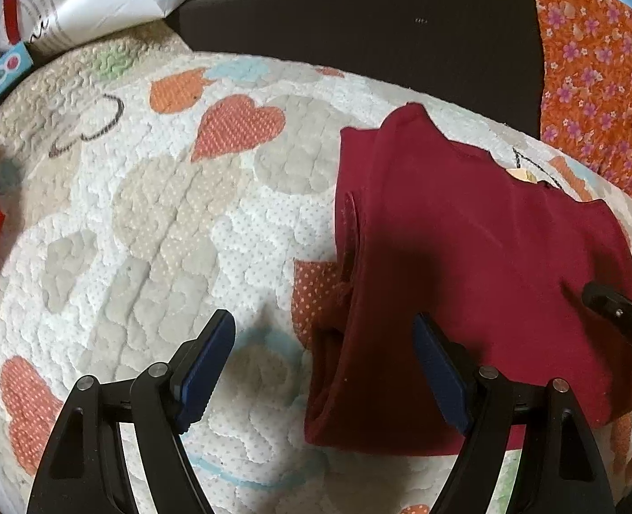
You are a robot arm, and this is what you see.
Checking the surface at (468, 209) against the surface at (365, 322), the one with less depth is the surface at (365, 322).
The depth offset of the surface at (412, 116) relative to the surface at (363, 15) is -0.074 metres.
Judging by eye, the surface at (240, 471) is 0.113 metres from the camera.
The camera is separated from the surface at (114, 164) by 0.196 metres.
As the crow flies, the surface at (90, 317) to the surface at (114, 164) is 0.141 metres.
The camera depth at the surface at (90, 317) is 0.138 metres.
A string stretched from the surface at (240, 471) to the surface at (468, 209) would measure 0.216 metres.
